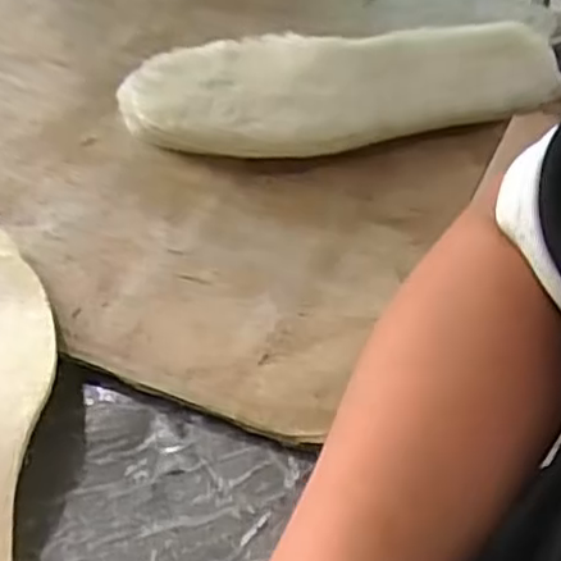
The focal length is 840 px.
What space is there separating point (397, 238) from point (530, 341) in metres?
0.220

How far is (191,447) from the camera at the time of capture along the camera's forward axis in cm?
43.2

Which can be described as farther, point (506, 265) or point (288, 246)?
point (288, 246)

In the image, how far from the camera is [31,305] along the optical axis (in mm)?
467

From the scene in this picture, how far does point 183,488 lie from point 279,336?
101 millimetres

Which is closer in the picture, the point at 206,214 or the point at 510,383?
the point at 510,383

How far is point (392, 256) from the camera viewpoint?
0.511 m

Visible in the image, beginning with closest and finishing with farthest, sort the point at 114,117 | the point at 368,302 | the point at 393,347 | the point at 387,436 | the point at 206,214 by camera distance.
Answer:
the point at 387,436 < the point at 393,347 < the point at 368,302 < the point at 206,214 < the point at 114,117

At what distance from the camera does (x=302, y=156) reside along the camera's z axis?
557 mm

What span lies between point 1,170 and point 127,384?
19.4cm

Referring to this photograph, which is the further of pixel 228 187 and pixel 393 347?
pixel 228 187

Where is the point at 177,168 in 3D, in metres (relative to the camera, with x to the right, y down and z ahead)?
(-0.066, -0.072, 0.570)

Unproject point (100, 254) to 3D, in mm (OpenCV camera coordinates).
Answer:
(-105, -14, 512)

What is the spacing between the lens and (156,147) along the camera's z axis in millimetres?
576

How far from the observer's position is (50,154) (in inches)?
22.62

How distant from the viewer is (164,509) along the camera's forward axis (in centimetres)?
41.1

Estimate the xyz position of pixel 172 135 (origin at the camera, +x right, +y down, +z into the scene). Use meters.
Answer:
(-0.068, -0.091, 0.558)

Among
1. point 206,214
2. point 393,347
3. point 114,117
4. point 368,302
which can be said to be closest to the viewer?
point 393,347

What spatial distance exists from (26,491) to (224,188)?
0.235 m

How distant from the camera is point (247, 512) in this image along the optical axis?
406mm

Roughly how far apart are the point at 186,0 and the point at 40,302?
0.325 m

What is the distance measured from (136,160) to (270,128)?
0.308 ft

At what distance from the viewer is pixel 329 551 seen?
244mm
